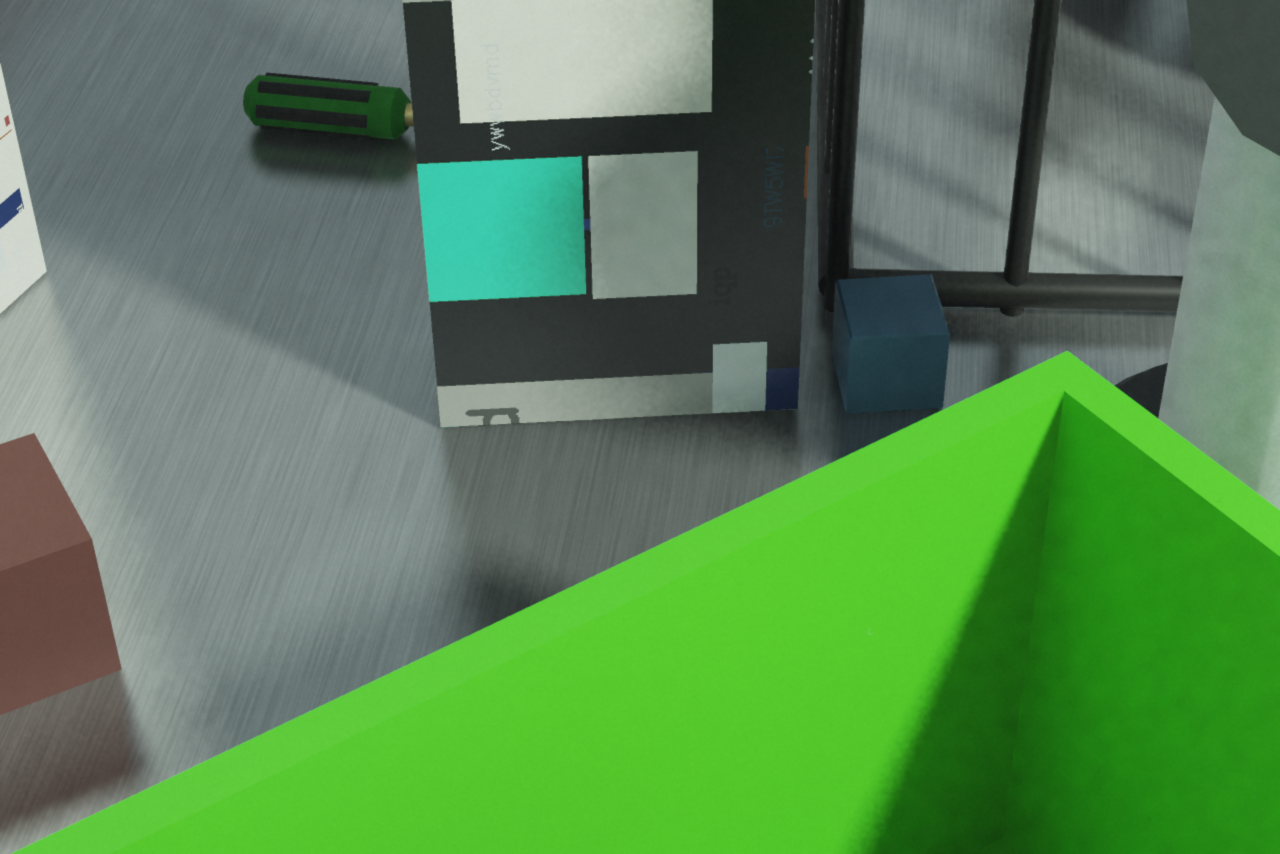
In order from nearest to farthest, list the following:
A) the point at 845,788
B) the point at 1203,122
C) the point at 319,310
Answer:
1. the point at 845,788
2. the point at 319,310
3. the point at 1203,122

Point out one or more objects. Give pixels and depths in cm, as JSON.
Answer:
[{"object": "block", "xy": [890, 343], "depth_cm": 55.7}]

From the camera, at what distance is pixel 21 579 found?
479mm

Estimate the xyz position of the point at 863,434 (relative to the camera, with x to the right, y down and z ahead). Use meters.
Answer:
(0.055, 0.002, 0.565)

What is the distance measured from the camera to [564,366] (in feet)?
1.83

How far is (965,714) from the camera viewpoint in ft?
1.41

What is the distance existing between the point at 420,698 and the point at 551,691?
2.4 cm

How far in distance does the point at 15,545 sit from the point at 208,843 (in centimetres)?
17.4

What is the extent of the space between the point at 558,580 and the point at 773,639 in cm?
15.4

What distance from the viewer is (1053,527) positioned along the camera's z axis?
0.41 meters

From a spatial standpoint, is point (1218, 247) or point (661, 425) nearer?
point (1218, 247)

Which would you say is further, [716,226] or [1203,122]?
[1203,122]

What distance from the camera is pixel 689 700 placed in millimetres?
374

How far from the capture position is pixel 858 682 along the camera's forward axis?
0.40m

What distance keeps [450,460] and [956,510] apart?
0.20 m

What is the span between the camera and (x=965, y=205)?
2.098 feet

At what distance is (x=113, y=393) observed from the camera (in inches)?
22.87

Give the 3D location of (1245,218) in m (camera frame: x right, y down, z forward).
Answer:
(0.115, -0.040, 0.437)
